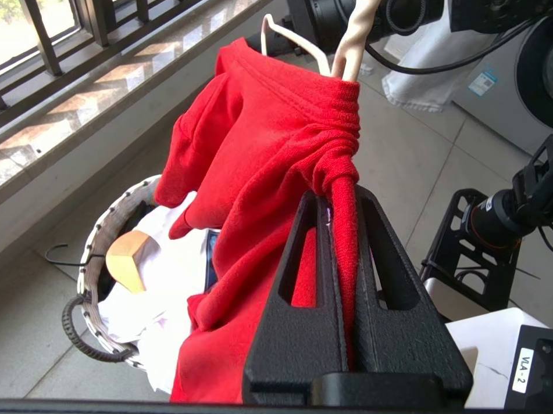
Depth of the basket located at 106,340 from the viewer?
~64 centimeters.
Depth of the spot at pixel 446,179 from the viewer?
~141 centimeters.
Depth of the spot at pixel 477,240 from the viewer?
~64 centimeters.
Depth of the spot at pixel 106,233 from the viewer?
~75 centimeters.
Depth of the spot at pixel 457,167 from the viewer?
~145 centimeters.
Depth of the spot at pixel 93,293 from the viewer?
~69 centimeters.
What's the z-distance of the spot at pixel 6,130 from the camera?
~83 centimeters.
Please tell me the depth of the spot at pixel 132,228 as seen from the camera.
~77 centimeters.
